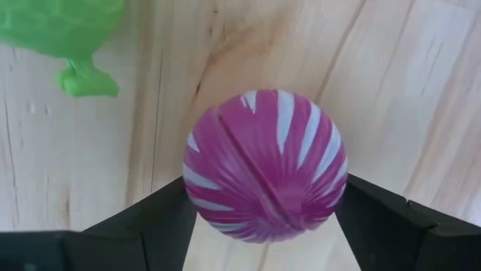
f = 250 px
Holding the green fruit at pixel (62, 28) still, which way must the gripper be shifted, left or right as the camera sees it, to end up at the green fruit at pixel (62, 28)?

left

Looking at this photo, which side of the purple-and-white striped ball holds the green fruit at pixel (62, 28), left or right?

left

Reading the picture downward from its upper edge, which comes last, the purple-and-white striped ball or the green fruit at pixel (62, 28)?

the purple-and-white striped ball

